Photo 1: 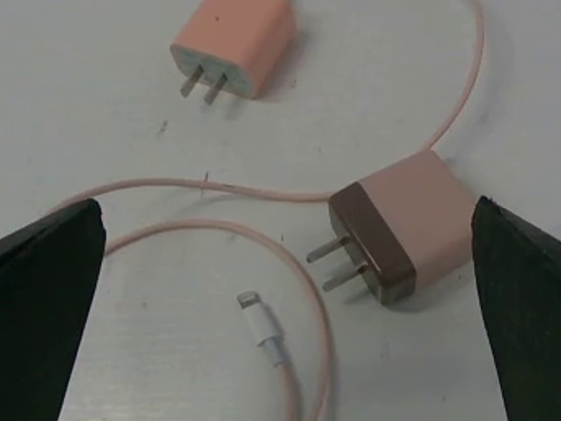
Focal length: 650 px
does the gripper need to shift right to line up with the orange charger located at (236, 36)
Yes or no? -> No.
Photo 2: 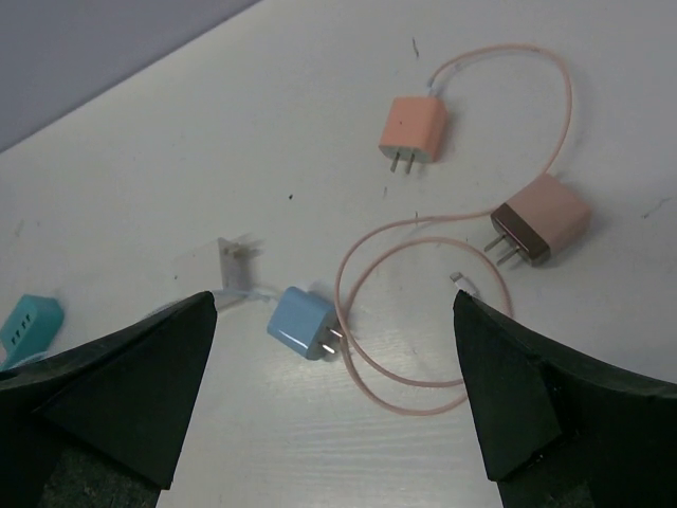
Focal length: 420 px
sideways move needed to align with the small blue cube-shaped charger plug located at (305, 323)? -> 2.6 centimetres left.
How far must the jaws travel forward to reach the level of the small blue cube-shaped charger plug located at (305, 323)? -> 7.4 centimetres.
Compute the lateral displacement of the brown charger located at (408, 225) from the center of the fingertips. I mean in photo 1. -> 4.0 centimetres right.
